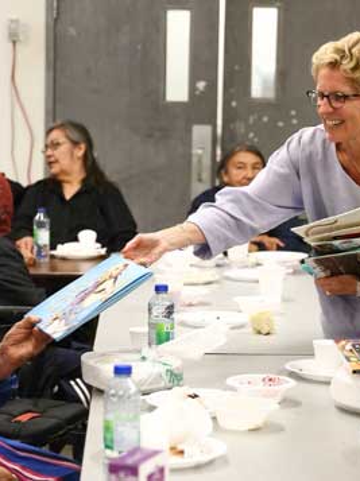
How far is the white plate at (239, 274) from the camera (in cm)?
448.8
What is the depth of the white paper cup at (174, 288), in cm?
402.9
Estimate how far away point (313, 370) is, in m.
2.666
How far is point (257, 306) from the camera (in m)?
3.455
